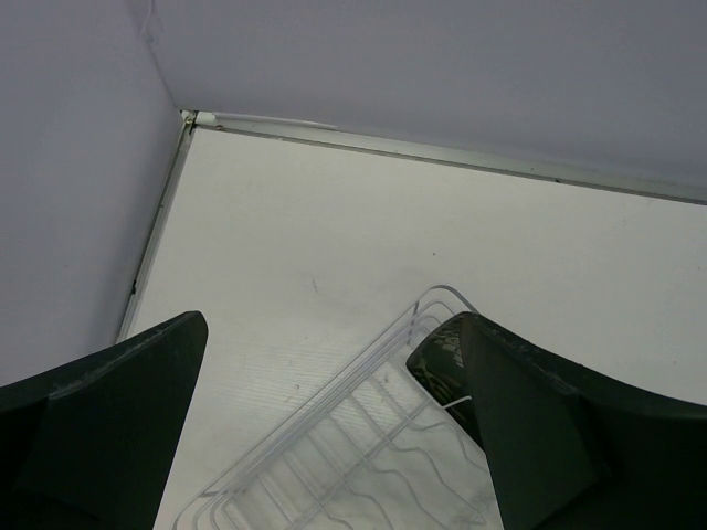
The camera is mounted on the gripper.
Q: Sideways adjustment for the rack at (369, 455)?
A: From here, 0.03 m to the right.
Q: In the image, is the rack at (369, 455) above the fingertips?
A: No.
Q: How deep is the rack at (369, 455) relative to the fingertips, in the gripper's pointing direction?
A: 0.05 m more.
